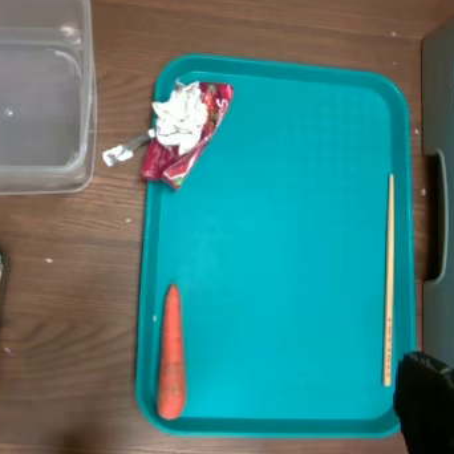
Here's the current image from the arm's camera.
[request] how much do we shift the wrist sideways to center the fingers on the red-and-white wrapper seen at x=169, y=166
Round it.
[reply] About 1 in to the left, I think.
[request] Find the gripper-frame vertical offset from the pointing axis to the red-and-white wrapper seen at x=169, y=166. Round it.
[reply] You'd move 3 in down.
